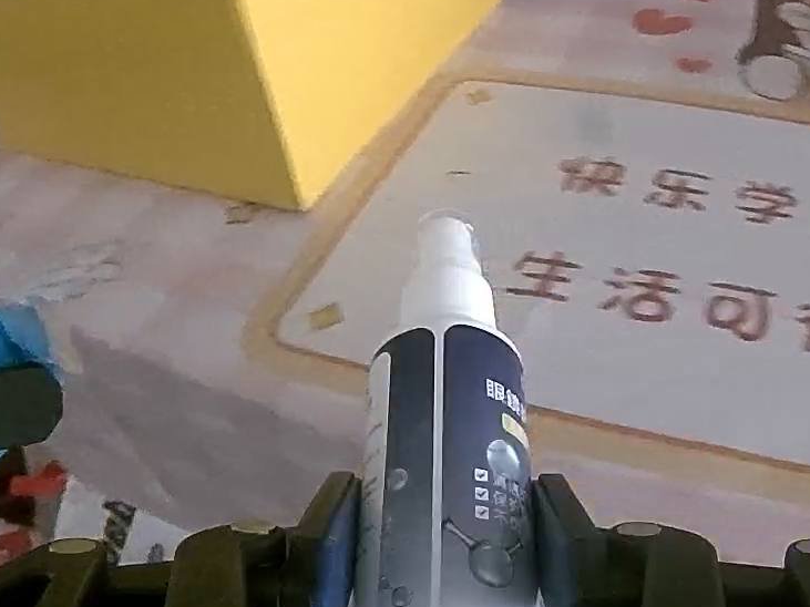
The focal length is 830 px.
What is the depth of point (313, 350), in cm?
30.0
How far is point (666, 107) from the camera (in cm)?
37.6
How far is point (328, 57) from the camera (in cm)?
34.1
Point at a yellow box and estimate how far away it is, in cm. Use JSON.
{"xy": [147, 37], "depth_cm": 31.5}
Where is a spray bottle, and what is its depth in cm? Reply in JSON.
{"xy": [449, 576], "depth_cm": 11.0}
